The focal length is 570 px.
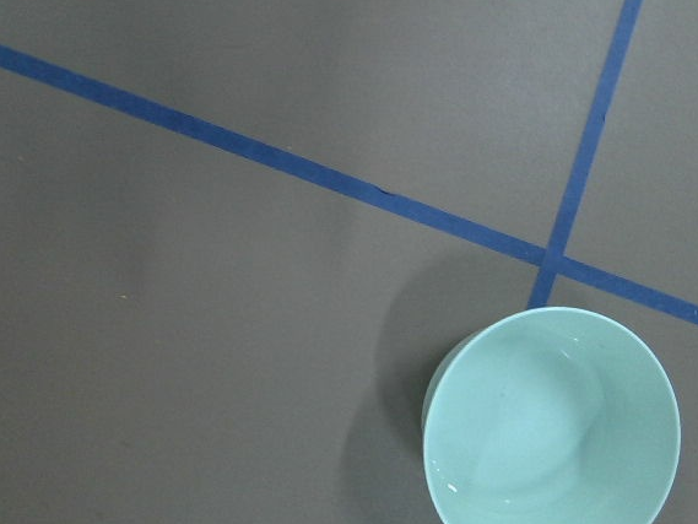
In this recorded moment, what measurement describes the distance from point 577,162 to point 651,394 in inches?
4.49

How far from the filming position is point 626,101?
0.285m

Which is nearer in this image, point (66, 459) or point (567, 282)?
point (66, 459)

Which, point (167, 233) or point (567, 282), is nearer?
point (167, 233)

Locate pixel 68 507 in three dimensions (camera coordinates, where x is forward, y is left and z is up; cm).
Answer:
(25.1, 12.4, -10.8)

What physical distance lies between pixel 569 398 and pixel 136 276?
0.693ft

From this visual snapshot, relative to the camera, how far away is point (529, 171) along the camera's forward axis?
278mm

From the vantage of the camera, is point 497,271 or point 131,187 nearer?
point 131,187

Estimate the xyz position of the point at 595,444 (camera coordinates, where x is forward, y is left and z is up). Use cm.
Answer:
(27.0, -11.7, -8.7)

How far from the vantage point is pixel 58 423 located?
25.0cm

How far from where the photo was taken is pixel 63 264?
0.251m

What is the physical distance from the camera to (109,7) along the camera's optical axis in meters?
0.256

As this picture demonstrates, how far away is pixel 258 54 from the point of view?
264mm

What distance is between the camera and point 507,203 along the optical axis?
277mm

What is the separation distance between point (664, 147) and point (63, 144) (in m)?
0.288

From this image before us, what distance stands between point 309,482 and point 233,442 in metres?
0.040

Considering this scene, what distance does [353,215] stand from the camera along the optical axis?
0.267 meters

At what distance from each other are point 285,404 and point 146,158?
0.420 feet

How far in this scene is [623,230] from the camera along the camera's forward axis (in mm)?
283

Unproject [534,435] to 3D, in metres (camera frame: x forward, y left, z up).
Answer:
(0.275, -0.090, -0.084)
